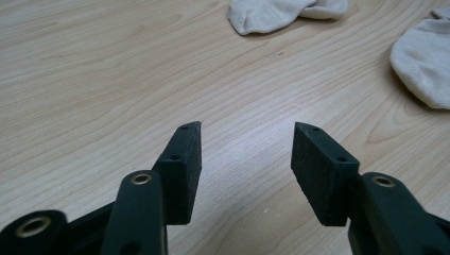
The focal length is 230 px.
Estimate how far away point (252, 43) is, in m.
0.225
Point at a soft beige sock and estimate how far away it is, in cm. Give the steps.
Pixel: (257, 16)
Edges: (228, 17), (338, 17)
Size in the image = 338 - 228 = 110 px
Real size ≈ 11.4 cm
Distance = focal length * real size / size in the image = 230 * 11.4 / 110 = 23.8 cm
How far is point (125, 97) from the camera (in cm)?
18.4
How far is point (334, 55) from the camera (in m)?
0.214
